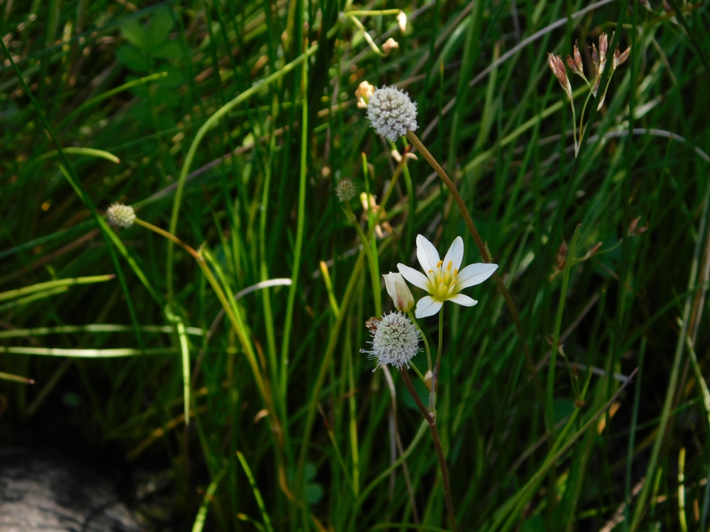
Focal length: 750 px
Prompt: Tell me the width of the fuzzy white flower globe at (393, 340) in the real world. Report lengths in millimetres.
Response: 13

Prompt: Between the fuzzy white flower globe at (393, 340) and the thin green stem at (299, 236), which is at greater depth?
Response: thin green stem

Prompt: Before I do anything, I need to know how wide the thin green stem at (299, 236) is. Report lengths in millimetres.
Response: 2

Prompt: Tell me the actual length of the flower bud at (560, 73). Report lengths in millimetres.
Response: 12

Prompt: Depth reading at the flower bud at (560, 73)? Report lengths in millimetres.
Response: 179

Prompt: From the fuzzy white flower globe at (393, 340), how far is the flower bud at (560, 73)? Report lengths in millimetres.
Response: 77

